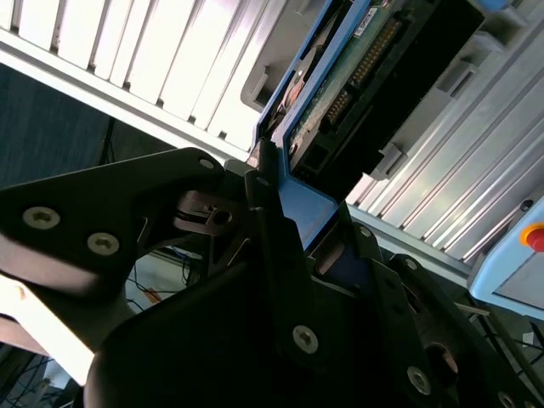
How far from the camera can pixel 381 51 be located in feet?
0.365

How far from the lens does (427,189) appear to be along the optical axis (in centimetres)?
44.1

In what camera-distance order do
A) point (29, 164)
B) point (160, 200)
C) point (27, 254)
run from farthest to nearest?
1. point (29, 164)
2. point (160, 200)
3. point (27, 254)

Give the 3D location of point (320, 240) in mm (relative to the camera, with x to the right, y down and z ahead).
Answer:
(20, 16, 140)

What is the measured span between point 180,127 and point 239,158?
0.079 m

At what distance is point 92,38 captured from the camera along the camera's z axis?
1.151 feet

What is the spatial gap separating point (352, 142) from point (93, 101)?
0.360m

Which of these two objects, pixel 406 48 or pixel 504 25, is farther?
pixel 504 25

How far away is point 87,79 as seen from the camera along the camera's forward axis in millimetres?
372

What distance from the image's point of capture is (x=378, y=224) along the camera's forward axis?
46.9 centimetres

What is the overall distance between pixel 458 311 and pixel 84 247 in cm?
10.9

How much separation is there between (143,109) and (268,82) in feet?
0.490

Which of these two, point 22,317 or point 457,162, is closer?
point 22,317

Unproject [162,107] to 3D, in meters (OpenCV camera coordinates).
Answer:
(-0.126, -0.110, 0.391)

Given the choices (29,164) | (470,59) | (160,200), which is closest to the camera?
(160,200)

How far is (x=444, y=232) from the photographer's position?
47.6 cm

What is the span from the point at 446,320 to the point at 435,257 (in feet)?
1.450

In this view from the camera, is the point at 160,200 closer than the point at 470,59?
Yes

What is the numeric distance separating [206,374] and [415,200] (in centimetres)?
44.3

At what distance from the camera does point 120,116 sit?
392mm

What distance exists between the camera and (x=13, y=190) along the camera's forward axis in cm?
6.9

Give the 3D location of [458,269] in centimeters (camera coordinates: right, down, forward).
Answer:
(28.7, 10.2, 51.1)

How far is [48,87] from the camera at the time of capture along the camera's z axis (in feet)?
3.851
